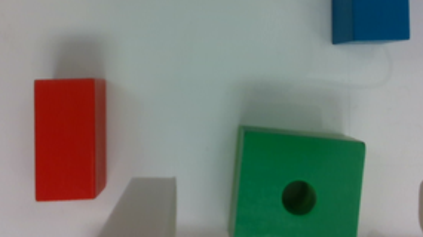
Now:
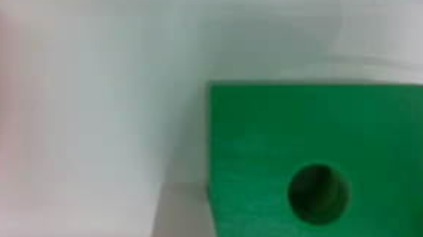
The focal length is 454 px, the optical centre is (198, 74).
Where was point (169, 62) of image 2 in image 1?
[214, 113]
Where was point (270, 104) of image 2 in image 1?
[273, 143]
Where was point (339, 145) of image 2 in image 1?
[311, 169]
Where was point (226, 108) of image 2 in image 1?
[248, 144]
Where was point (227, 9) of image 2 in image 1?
[251, 82]
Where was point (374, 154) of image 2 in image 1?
[332, 175]
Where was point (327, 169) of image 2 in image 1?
[306, 182]
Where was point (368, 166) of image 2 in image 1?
[328, 181]
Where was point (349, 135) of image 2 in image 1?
[317, 163]
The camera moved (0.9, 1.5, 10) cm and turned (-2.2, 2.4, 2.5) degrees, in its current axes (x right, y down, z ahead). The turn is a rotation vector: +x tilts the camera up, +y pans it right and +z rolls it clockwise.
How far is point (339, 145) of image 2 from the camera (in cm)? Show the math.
In image 1: (311, 169)
Lens distortion: small
Corrected for the turn = (311, 169) rotated by (2.2, -2.4, -2.5) degrees = (294, 146)
Shift in x = 294 - 339 = -45 px
Pixels from centre = 294 - 198 = 96 px
Depth = (focal length * move right - pixels from centre * move ahead) / shift = (454 * 0.9 - 96 * 10) / (-45) = (408.6 - 960) / (-45) = -551.4 / (-45) = 12.3 cm
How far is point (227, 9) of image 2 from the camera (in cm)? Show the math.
In image 1: (251, 82)
Lens distortion: small
Corrected for the turn = (251, 82) rotated by (2.2, -2.4, -2.5) degrees = (232, 63)
Shift in y = 63 - 9 = 54 px
Pixels from centre = 63 - 74 = -11 px
Depth = (focal length * move down - pixels from centre * move ahead) / shift = (454 * 1.5 - (-11) * 10) / 54 = (681 - (-110)) / 54 = 791 / 54 = 14.6 cm
